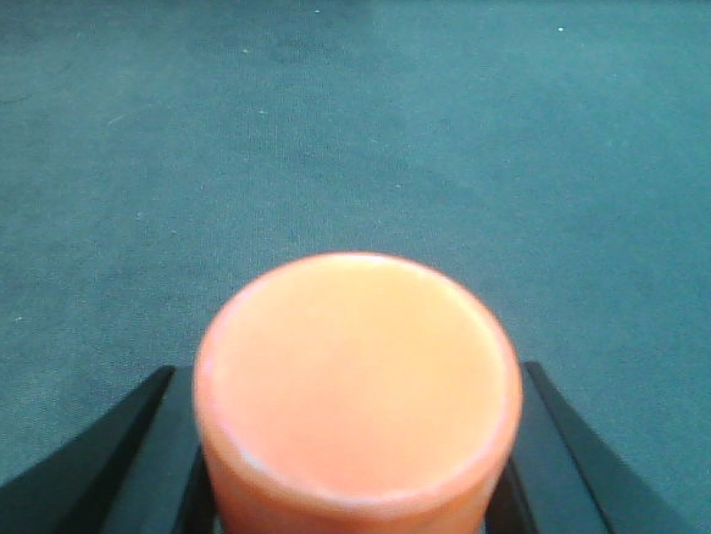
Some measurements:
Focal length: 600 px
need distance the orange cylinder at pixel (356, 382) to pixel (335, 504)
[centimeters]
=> 1.7 cm.
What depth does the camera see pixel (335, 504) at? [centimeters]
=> 7.2 cm.
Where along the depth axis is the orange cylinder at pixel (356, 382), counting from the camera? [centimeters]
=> 8.5 cm.
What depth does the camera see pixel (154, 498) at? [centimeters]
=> 8.2 cm.
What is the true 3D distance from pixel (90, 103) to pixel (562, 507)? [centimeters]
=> 64.6 cm.
